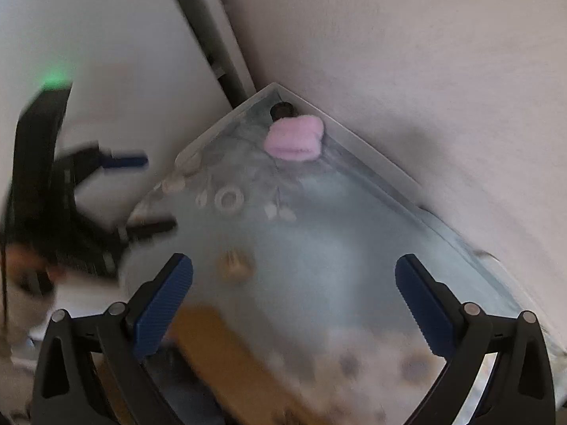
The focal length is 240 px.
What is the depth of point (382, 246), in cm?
23.6
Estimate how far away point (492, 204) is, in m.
0.17
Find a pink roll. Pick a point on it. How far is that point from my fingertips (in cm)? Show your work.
Where the fingertips would meet: pixel (292, 249), depth ≈ 12.9 cm
Pink roll: pixel (292, 138), depth ≈ 29.0 cm
Forward = object depth - fingertip depth = 29.0 - 12.9 = 16.1 cm
Right of the fingertips ≈ 0.2 cm
Down from the fingertips ≈ -9.0 cm
Total distance = √(forward² + right² + down²) = √(16.1² + 0.2² + (-9.0)²) = 18.4 cm
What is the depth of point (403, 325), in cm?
19.3
